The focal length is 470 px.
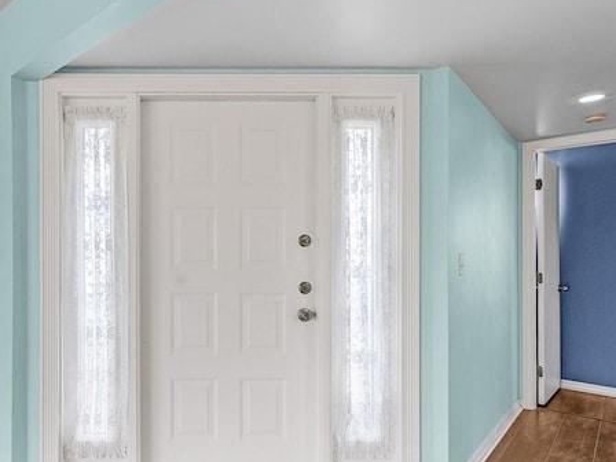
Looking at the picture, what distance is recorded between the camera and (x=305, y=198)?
2478 millimetres

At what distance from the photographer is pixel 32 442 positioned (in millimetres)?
2225

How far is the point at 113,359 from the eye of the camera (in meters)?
2.31

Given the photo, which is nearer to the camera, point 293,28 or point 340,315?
point 293,28

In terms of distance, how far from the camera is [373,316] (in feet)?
8.11

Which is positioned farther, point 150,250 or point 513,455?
point 513,455

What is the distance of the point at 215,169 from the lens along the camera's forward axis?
2442mm

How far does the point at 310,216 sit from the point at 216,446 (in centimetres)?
130

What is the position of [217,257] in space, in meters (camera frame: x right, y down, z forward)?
(-0.48, 0.14, 2.44)

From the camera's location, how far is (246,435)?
243 cm

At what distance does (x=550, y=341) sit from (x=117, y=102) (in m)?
3.85

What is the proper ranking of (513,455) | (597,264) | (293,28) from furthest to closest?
(597,264), (513,455), (293,28)

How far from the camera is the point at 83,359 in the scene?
7.57 ft

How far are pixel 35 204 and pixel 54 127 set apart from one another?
0.40m

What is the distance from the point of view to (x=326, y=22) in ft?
6.39

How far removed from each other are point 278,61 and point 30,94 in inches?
49.5

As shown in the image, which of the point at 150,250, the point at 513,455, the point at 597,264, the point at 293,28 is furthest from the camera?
the point at 597,264

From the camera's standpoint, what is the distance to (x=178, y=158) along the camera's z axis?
2.43 meters

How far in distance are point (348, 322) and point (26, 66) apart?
6.49 ft

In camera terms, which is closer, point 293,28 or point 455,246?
point 293,28

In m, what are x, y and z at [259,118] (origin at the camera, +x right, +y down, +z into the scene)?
(-0.26, -0.59, 2.47)

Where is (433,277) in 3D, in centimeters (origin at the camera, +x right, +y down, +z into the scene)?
(63, 24, 246)

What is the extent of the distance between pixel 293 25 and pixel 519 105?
1755mm
